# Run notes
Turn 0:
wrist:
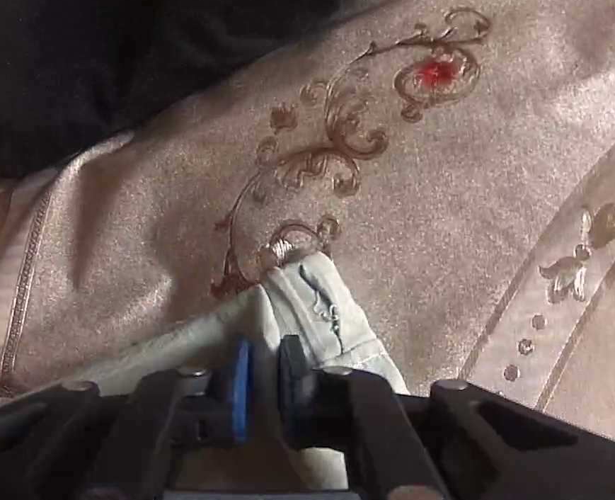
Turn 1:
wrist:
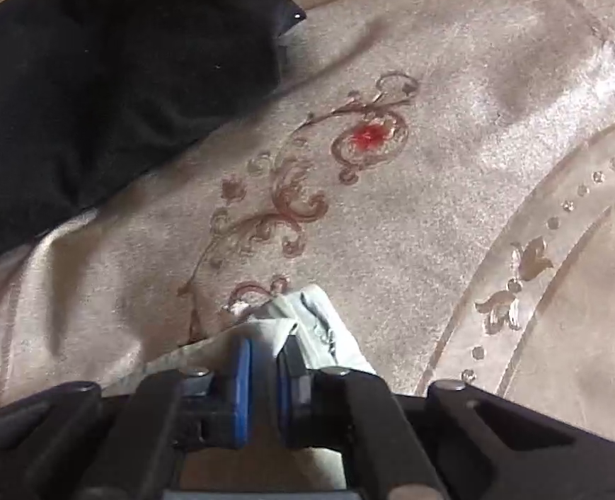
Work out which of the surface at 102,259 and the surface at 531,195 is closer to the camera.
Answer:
The surface at 531,195
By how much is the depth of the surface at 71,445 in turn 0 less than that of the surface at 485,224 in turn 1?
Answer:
14.9 cm
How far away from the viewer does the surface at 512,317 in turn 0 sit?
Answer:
18.0 cm
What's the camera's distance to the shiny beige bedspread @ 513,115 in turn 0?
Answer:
19.6 cm
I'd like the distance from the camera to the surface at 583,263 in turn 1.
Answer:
19.8 cm
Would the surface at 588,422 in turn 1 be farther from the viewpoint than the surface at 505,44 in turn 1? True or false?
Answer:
False
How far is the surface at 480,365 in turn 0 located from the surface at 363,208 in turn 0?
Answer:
7.5 cm
